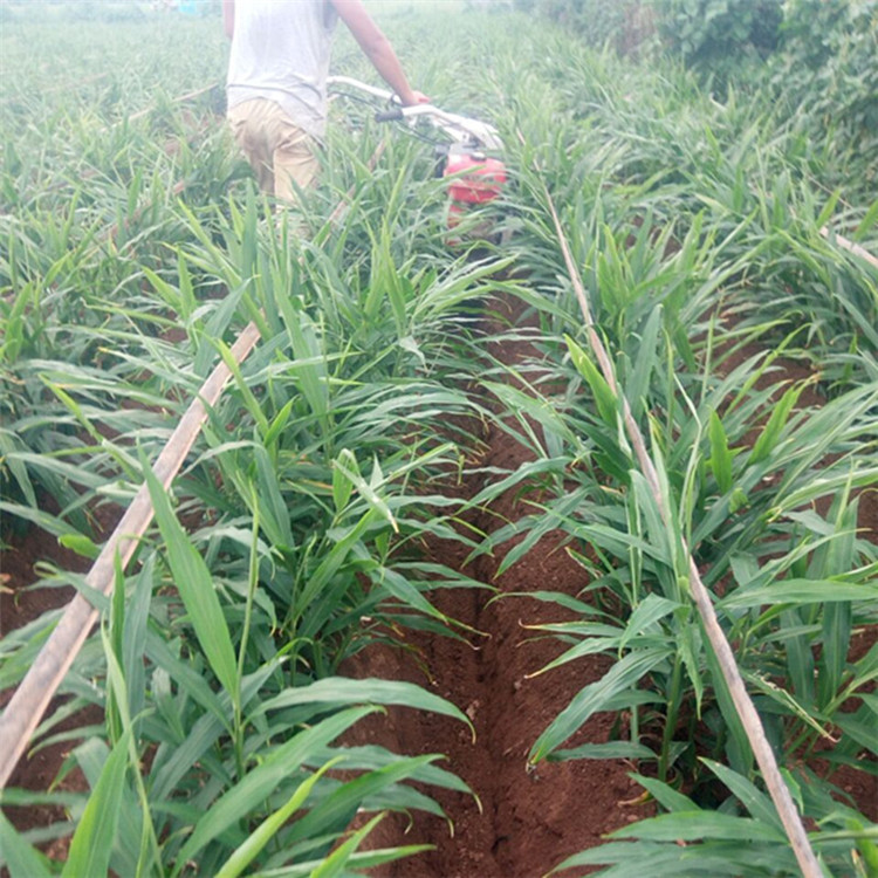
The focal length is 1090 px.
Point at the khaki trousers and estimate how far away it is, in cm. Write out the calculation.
Pixel: (274, 148)
Edge pixels: (242, 103), (303, 187)
Size in pixels = √((303 − 242)² + (187 − 103)²) = 104 px
Physical size ≈ 45.0 cm
Depth = focal length × physical size ÷ size in pixels = 1090 × 45.0 ÷ 104 = 471.6 cm
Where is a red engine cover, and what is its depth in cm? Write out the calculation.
Pixel: (474, 178)
Edge pixels: (445, 175), (505, 179)
Size in pixels = √((505 − 445)² + (179 − 175)²) = 60 px
Physical size ≈ 22.9 cm
Depth = focal length × physical size ÷ size in pixels = 1090 × 22.9 ÷ 60 = 416.0 cm
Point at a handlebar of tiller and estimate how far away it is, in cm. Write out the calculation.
Pixel: (431, 114)
Edge pixels: (329, 80), (502, 143)
Size in pixels = √((502 − 329)² + (143 − 80)²) = 184 px
Physical size ≈ 78.0 cm
Depth = focal length × physical size ÷ size in pixels = 1090 × 78.0 ÷ 184 = 462.1 cm
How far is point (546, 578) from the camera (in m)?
3.048
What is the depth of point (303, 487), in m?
2.731
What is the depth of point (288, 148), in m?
4.729
